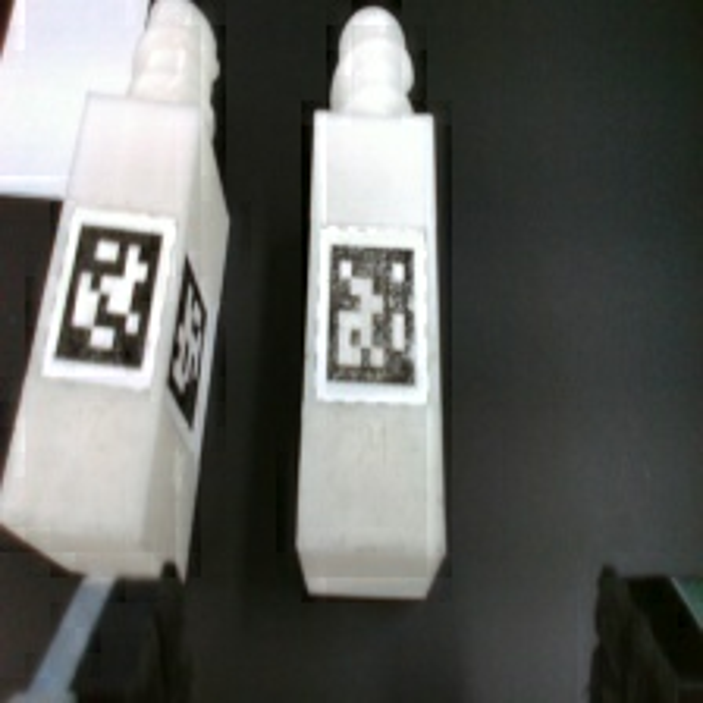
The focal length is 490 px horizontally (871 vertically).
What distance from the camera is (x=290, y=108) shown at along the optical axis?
16.5 centimetres

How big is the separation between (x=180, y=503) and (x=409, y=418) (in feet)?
0.192

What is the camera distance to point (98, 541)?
0.103 meters

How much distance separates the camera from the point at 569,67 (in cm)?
17.0

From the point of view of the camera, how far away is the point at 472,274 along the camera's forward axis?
5.95 inches

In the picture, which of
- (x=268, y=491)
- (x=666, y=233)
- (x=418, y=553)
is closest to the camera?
(x=418, y=553)

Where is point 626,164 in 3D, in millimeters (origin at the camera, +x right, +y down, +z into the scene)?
(87, -33, 161)

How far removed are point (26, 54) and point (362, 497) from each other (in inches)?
5.83

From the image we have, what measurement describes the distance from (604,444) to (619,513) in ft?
0.037

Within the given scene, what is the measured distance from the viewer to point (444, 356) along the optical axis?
0.145 m

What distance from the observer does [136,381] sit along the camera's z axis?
0.358ft

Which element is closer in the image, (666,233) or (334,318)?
(334,318)

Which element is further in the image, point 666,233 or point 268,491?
point 666,233

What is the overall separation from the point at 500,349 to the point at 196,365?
0.086 meters

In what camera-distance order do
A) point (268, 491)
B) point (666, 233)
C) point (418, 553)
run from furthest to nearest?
point (666, 233)
point (268, 491)
point (418, 553)

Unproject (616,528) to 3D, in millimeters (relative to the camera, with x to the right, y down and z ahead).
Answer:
(70, 28, 133)

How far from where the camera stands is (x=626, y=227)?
0.511 ft

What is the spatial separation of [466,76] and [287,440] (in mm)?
93

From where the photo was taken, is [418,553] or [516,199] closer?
[418,553]

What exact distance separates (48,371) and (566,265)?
0.140m

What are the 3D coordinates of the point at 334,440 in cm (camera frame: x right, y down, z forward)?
(-0.5, 1.2, 10.7)

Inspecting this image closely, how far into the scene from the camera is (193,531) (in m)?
0.131

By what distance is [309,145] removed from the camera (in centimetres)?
16.1
